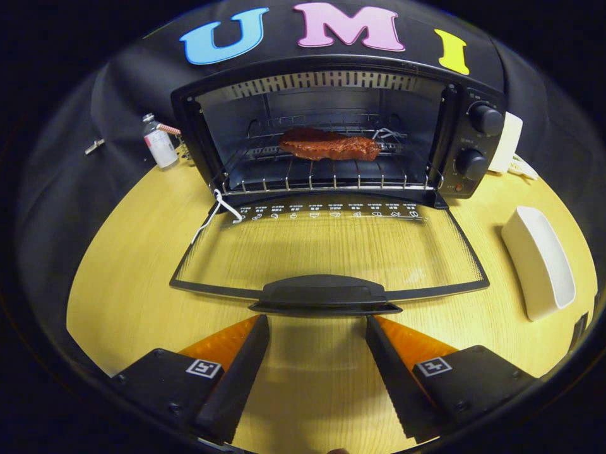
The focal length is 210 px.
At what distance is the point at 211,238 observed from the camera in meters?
0.232

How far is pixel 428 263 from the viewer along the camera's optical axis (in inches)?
6.69

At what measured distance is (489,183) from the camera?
24.8cm

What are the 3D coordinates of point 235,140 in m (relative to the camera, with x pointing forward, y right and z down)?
(0.248, -0.093, -0.134)

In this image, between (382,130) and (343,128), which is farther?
(343,128)

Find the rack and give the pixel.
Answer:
(329,179)

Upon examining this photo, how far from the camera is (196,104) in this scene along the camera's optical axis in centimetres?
15.0

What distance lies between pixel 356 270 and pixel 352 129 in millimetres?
280

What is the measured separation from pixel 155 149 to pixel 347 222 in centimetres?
51.9

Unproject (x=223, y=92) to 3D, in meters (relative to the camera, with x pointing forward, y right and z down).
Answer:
(0.160, -0.086, -0.163)

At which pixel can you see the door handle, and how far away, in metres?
[323, 294], 0.127 metres

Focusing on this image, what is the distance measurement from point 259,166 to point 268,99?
179 millimetres

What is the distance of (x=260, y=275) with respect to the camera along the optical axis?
0.188m

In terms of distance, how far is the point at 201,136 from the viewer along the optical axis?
0.596 ft

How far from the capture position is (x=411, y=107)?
0.644 feet

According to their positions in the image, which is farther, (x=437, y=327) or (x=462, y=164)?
(x=462, y=164)

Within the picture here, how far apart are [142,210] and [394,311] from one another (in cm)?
44.8

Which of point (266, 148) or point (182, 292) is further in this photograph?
point (266, 148)

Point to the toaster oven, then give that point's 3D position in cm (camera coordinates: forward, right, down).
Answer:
[341,126], at (33.3, 6.7, -21.3)

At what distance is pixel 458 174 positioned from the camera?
17.1 centimetres
